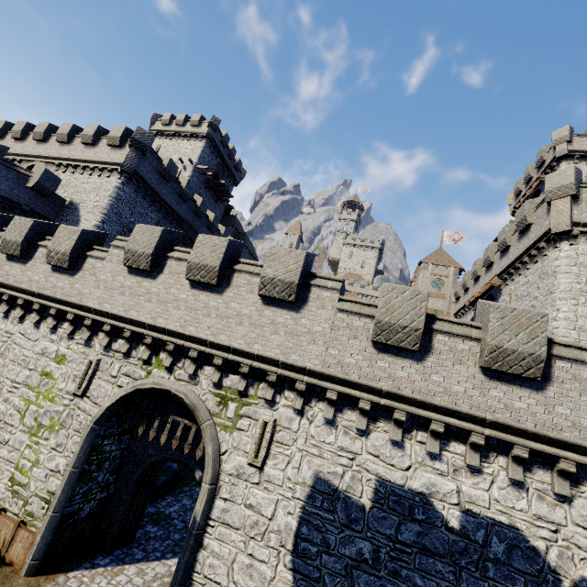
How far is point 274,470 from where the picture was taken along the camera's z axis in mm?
8898

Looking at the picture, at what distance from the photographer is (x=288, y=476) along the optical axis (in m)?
8.77

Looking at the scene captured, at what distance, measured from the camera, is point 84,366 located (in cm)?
1134

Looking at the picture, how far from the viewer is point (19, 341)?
12609 millimetres

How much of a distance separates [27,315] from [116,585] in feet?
36.3

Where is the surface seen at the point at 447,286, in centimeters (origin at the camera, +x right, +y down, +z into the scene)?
(2568, -115, 4906)

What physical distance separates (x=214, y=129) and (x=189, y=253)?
36.9 metres

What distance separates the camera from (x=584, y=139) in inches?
1142

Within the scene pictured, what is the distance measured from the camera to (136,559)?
1124 centimetres

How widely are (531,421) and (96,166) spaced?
1240 inches

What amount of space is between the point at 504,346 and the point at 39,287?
17443mm

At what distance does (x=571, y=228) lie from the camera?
16219mm

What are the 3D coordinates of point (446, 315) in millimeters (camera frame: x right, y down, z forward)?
(24682, 3484, 47438)

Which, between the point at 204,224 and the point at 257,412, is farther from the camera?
the point at 204,224

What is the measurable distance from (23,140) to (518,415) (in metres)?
41.3

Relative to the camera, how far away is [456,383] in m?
8.25

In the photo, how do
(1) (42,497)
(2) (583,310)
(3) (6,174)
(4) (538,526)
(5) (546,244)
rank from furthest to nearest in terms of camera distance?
1. (3) (6,174)
2. (5) (546,244)
3. (2) (583,310)
4. (1) (42,497)
5. (4) (538,526)

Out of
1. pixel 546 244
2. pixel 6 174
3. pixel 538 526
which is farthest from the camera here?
pixel 6 174

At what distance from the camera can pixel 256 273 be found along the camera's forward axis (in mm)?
10641

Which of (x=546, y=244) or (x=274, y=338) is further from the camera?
(x=546, y=244)

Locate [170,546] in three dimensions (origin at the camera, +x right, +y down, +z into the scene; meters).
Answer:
(-5.26, 10.78, 12.52)

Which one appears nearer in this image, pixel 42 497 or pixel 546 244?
pixel 42 497

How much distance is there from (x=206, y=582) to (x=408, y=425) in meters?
7.26
